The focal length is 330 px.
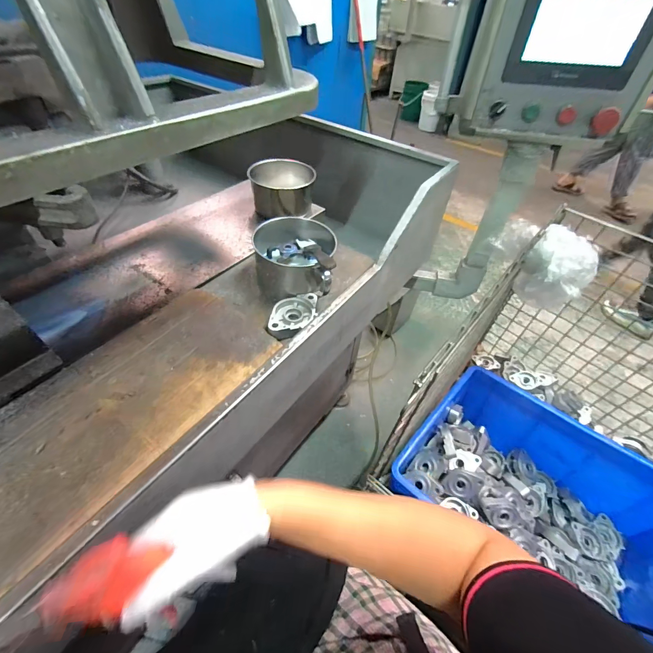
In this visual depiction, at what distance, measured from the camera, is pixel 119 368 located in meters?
0.418

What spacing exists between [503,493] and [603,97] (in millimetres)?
812

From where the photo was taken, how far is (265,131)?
83.4 centimetres

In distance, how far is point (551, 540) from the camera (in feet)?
2.592

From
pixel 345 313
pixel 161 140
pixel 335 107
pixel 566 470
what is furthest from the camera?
pixel 335 107

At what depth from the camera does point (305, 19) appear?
5.370ft

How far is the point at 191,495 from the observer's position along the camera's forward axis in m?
0.290

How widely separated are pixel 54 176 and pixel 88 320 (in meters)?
0.298

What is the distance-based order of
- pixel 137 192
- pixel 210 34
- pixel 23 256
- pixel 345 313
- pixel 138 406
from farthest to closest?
1. pixel 137 192
2. pixel 23 256
3. pixel 210 34
4. pixel 345 313
5. pixel 138 406

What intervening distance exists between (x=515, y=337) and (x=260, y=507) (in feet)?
3.770

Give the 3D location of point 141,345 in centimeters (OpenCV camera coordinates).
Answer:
(-25.2, 2.6, 44.1)

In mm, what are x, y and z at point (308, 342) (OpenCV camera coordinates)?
(-26, 23, 482)

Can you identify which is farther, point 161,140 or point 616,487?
point 616,487

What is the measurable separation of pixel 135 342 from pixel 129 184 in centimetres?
77.3

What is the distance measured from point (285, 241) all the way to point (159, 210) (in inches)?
24.48

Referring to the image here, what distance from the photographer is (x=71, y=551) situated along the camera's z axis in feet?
0.925

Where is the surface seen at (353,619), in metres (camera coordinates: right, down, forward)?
(0.037, 0.398, 0.442)

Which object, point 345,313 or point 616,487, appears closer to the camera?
point 345,313

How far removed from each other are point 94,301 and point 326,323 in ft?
1.267

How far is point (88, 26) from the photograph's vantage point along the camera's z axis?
282 mm

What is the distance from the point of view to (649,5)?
48.4 cm

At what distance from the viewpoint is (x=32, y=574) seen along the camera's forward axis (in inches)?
10.78

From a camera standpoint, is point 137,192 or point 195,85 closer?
point 195,85
